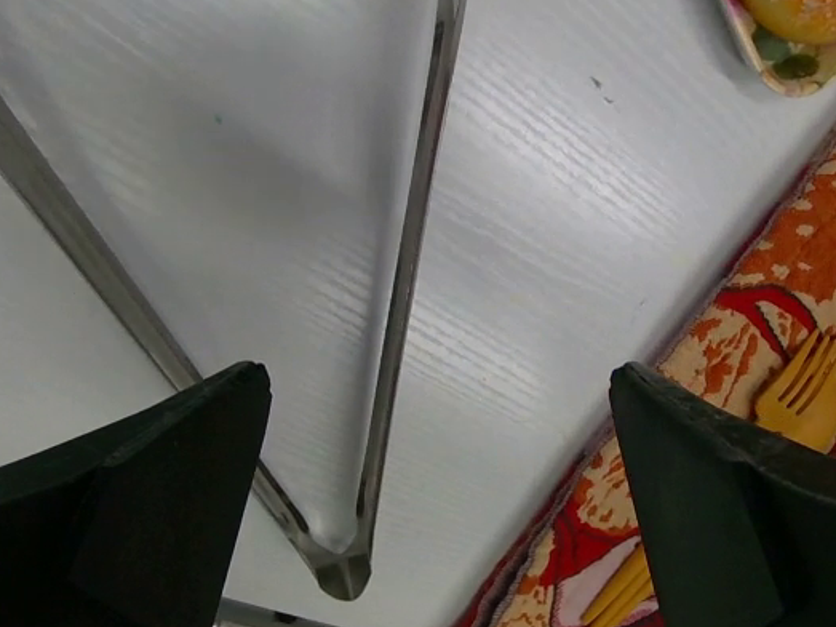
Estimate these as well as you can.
The axial distance from the jaws to the yellow fork at column 812, row 387 is 5.8 cm.
The side of the gripper that the yellow fork at column 812, row 387 is on is the right.
